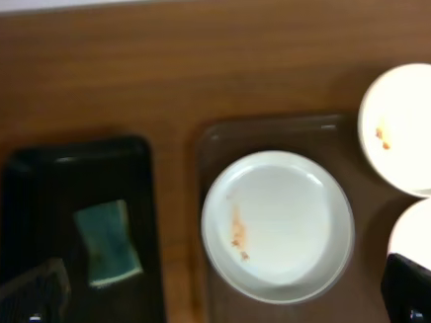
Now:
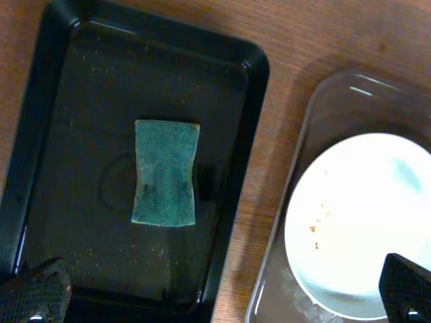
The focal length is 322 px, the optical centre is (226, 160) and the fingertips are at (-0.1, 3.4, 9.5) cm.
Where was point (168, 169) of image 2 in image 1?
[105, 237]
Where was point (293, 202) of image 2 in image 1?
[206, 229]
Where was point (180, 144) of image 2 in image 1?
[110, 217]
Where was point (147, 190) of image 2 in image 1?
[95, 257]
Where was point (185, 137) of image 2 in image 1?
[112, 211]
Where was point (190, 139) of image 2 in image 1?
[116, 211]
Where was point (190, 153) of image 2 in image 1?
[119, 221]
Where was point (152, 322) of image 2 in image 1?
out of view
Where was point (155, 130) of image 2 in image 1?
[90, 214]
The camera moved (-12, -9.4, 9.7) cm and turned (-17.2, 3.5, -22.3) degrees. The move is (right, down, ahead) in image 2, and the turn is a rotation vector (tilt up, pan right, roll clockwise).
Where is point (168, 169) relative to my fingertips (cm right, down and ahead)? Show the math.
Match in image 1: (105, 237)
Lens distortion: small
Without the rotation = (105, 237) rotated by (17.2, -3.5, 22.3) degrees = (81, 86)
Parallax in x = 81 - 168 = -87 px
Pixels from centre = 81 - 226 = -145 px
Depth = (focal length · move right - pixels from centre · move ahead) / parallax = (322 · (-12) - (-145) · 9.7) / (-87) = (-3864 - (-1406.5)) / (-87) = -2457.5 / (-87) = 28.2 cm
Right of the camera = (x - centre x) · depth / focal length = (168 - 226) · 28.2 / 322 = -5.1 cm
Down from the camera = (y - centre y) · depth / focal length = (169 - 160) · 28.2 / 322 = 0.8 cm
From the fingertips = (right, down, depth) - fingertips = (-5.1, 0.8, 28.2) - (-0.1, 3.4, 9.5) = (-5.0, -2.6, 18.7) cm
Between the fingers? no
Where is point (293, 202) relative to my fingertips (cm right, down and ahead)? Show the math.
Match in image 1: (206, 229)
Lens distortion: small
Without the rotation = (206, 229) rotated by (17.2, -3.5, 22.3) degrees = (181, 117)
Parallax in x = 181 - 293 = -112 px
Pixels from centre = 181 - 226 = -45 px
Depth = (focal length · move right - pixels from centre · move ahead) / parallax = (322 · (-12) - (-45) · 9.7) / (-112) = (-3864 - (-436.5)) / (-112) = -3427.5 / (-112) = 30.6 cm
Right of the camera = (x - centre x) · depth / focal length = (293 - 226) · 30.6 / 322 = 6.4 cm
Down from the camera = (y - centre y) · depth / focal length = (202 - 160) · 30.6 / 322 = 4.0 cm
From the fingertips = (right, down, depth) - fingertips = (6.4, 4.0, 30.6) - (-0.1, 3.4, 9.5) = (6.5, 0.6, 21.1) cm
Between the fingers? no
